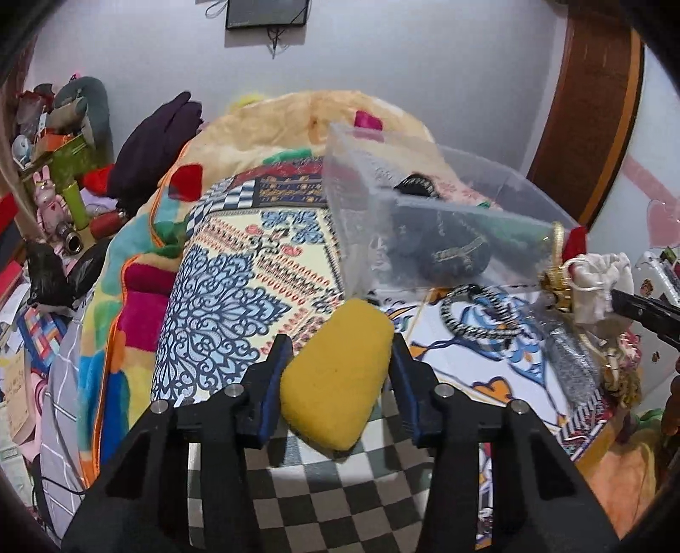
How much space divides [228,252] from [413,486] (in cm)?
19.1

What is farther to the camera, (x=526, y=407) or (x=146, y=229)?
(x=146, y=229)

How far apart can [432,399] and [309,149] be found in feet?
1.60

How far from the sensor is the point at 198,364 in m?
0.12

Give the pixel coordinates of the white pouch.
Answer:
(599, 285)

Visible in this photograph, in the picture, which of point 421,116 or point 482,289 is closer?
point 482,289

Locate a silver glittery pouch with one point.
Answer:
[570, 362]

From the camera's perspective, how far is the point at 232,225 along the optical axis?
0.684ft

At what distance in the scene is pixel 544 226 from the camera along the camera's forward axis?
15.0cm

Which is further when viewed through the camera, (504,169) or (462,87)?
(462,87)

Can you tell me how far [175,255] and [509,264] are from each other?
39.0cm

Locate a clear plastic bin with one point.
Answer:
(374,200)

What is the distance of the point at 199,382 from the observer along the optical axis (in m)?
0.11

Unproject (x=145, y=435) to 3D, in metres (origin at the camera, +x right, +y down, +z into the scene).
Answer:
(-0.057, 0.047, 0.049)

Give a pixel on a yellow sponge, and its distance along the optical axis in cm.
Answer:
(336, 379), 9.1 cm

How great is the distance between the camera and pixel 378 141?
24.2 cm

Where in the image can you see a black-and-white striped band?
[472, 315]

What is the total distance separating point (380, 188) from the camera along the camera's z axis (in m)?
0.12

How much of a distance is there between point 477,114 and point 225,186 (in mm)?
1790

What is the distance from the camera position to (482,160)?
26.9cm

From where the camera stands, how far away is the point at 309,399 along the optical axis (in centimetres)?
8.5

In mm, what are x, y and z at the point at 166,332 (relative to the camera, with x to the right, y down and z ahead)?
(-106, 35, 131)
